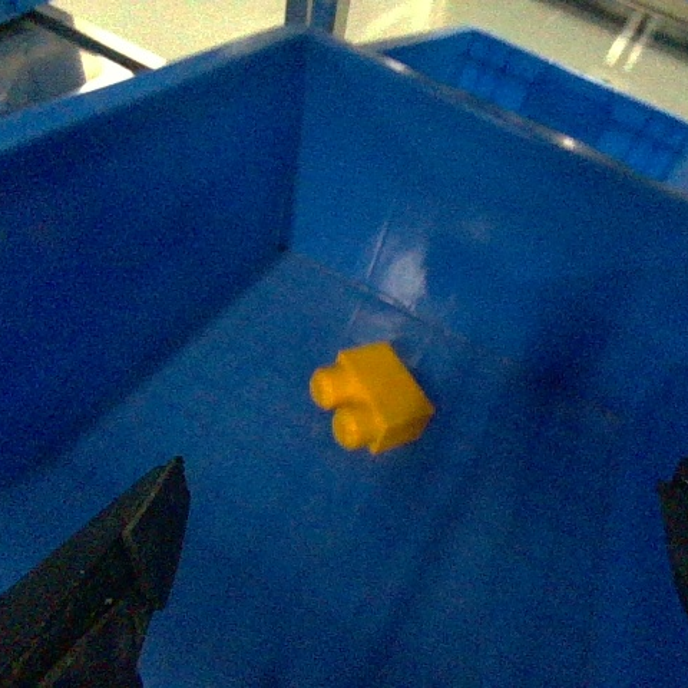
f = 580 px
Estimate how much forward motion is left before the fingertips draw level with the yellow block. About 0.212 metres
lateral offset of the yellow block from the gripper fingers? Left: 0.007 metres
